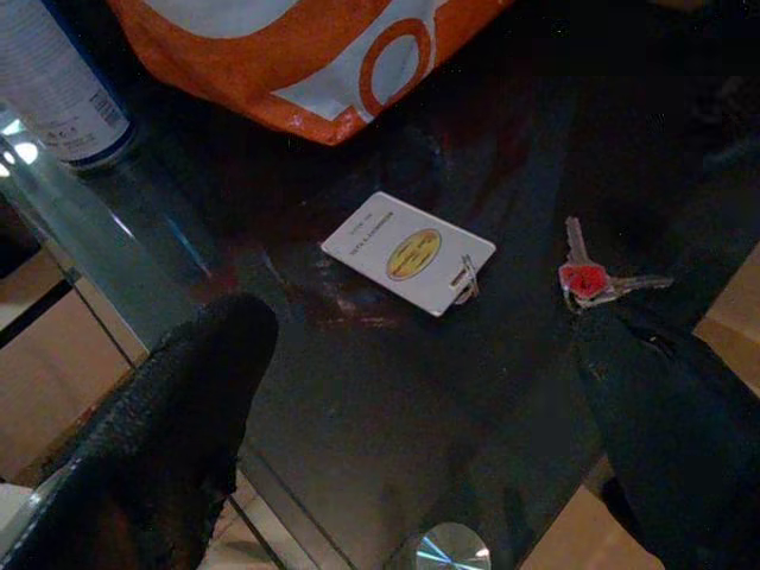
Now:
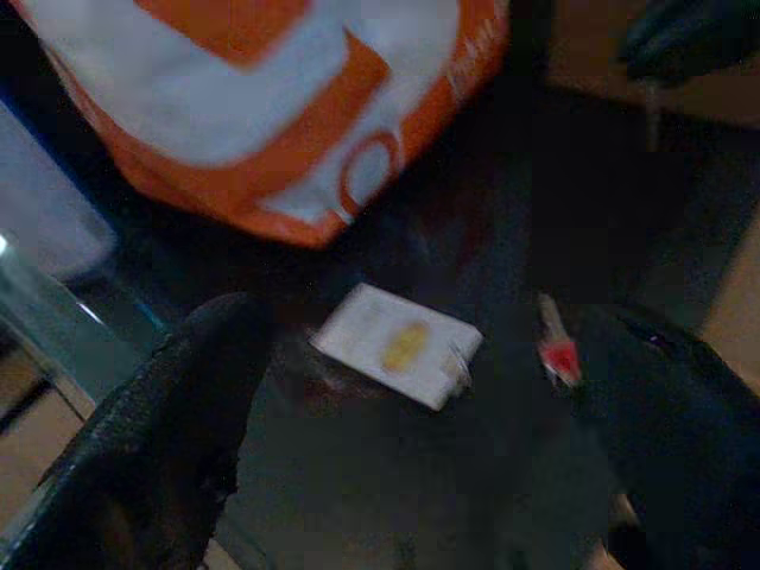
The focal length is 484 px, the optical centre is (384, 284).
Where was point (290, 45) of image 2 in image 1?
out of view
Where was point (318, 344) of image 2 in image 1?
[326, 248]
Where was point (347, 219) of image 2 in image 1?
[367, 117]
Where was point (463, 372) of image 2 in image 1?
[471, 282]
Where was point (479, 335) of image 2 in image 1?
[492, 247]
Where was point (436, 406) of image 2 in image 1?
[438, 313]
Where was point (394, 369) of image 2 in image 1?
[400, 276]
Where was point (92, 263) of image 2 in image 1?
[105, 149]
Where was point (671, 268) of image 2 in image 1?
[715, 195]
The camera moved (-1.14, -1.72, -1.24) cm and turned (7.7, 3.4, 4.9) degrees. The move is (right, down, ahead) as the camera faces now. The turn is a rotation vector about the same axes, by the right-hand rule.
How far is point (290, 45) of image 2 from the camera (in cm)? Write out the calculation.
Same point in image 1: out of view, so can't triangulate
Estimated depth: about 23.4 cm
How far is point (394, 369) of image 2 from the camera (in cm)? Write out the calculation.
Same point in image 1: (400, 276)
Lens distortion: small
Corrected for the turn = (400, 276) rotated by (-7.7, -3.4, -4.9) degrees = (373, 341)
Disparity in y = 341 - 369 = -28 px
Pixels from centre = 341 - 284 = 57 px
Depth = (focal length * move down - pixels from centre * move ahead) / disparity = (484 * (-1.72) - 57 * (-1.24)) / (-28) = (-832.48 - (-70.68)) / (-28) = -761.8 / (-28) = 27.2 cm
